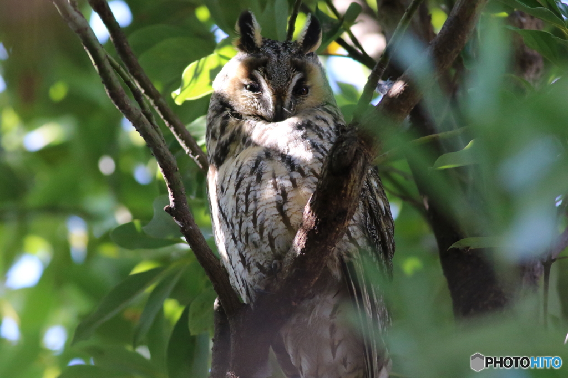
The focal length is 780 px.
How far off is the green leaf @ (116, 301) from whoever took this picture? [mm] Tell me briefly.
That's 649 mm.
